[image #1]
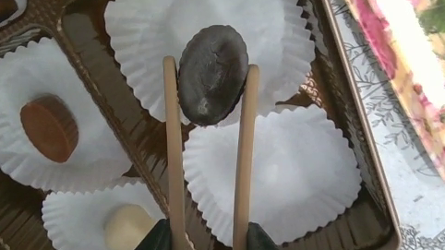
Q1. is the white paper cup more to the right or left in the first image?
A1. Left.

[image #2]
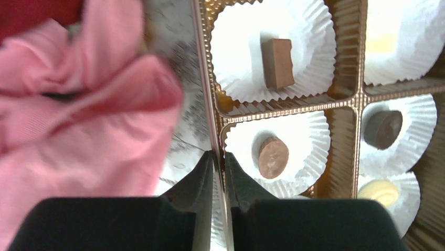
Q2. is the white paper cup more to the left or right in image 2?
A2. Right.

